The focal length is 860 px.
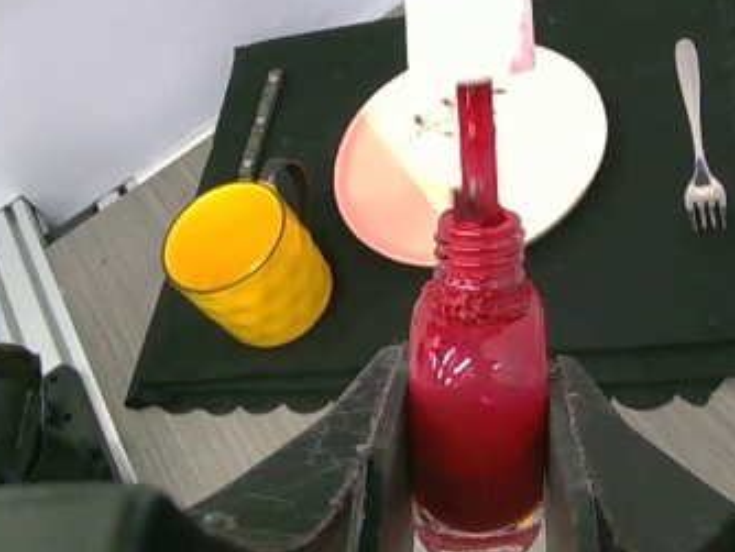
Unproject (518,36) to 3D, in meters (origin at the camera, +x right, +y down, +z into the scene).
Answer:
(0.019, -0.030, 0.105)

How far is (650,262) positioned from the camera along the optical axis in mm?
536

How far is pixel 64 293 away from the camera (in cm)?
74.3

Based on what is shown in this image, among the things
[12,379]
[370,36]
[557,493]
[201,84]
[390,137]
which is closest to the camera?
[557,493]

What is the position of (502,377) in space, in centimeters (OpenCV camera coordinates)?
(1.8, 1.4, 11.5)

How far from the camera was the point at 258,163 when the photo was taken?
0.724 m

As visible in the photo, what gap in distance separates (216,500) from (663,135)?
22.03 inches

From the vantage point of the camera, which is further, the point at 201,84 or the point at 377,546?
the point at 201,84

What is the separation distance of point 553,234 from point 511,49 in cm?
48.3

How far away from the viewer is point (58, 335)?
71.7 centimetres

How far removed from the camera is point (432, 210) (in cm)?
62.4

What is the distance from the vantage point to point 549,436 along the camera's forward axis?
12.4cm

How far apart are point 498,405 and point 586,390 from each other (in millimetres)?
15

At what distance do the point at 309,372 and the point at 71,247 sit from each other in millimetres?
289

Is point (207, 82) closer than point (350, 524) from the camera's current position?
No

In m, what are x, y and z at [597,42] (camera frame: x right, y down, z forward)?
(0.180, -0.183, 0.656)

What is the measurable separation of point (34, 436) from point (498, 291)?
0.496m

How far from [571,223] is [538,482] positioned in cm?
46.9

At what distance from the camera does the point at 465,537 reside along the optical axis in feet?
0.417

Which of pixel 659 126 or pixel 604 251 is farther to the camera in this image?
pixel 659 126

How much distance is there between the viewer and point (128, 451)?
63.0 cm

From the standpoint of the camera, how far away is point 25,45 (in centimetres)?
74.5

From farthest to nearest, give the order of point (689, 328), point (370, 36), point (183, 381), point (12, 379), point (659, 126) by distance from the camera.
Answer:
point (370, 36) > point (183, 381) > point (659, 126) > point (12, 379) > point (689, 328)
